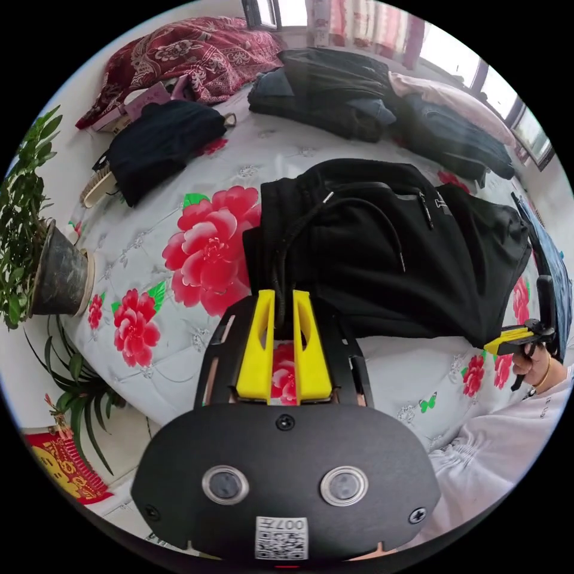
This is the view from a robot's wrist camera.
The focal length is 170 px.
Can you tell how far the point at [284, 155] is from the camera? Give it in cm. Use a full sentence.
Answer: The z-distance from the camera to the point at [284, 155] is 23 cm.
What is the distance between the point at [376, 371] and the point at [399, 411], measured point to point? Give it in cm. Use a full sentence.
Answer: Measured in 3D, the distance from the point at [376, 371] to the point at [399, 411] is 7 cm.
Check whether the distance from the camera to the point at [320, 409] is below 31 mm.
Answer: No.
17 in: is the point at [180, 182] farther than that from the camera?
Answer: No.
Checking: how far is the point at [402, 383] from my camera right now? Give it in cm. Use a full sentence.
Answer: Measured from the camera, the point at [402, 383] is 16 cm away.
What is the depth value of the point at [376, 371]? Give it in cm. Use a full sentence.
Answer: The camera is separated from the point at [376, 371] by 17 cm.
